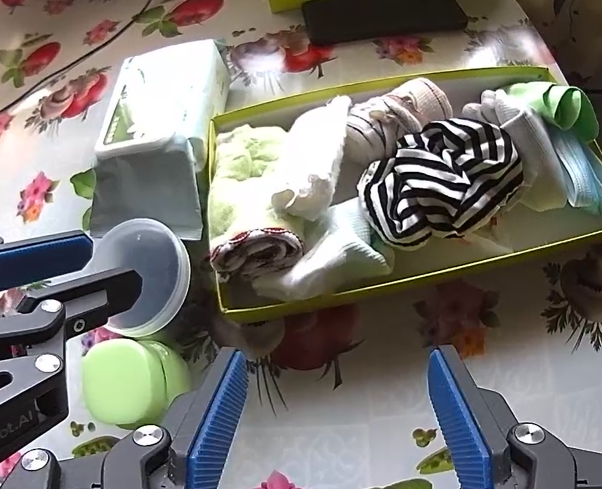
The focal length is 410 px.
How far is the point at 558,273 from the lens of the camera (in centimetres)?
24.1

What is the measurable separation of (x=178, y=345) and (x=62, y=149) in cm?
25.2

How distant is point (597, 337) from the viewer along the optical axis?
0.22 metres

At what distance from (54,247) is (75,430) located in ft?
0.59

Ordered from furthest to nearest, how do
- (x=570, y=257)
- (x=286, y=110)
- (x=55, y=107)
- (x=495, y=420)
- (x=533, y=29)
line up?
(x=55, y=107) → (x=533, y=29) → (x=286, y=110) → (x=570, y=257) → (x=495, y=420)

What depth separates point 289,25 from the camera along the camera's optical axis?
0.38 m

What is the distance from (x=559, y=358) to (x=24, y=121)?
1.908 ft

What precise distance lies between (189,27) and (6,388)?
43.6cm

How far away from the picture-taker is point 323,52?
351 mm

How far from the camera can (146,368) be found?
0.20 meters

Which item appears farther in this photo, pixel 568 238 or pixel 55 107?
pixel 55 107

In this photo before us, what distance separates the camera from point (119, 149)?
25.2cm

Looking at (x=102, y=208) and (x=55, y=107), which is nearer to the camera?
(x=102, y=208)

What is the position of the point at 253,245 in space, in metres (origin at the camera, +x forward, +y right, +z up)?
(0.226, -0.027, 0.000)

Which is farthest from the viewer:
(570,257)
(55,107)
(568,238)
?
(55,107)

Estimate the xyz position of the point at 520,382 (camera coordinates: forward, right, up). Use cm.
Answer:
(21.9, 13.8, -8.8)

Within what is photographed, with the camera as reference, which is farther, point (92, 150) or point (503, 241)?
point (92, 150)

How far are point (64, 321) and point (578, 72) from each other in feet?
1.82

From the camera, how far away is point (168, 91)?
0.27 meters

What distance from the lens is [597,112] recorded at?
460mm

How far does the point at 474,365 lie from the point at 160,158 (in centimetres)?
24.2

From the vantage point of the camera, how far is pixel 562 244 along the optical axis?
216 mm

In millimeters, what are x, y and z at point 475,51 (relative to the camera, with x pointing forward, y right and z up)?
(331, 164, 187)
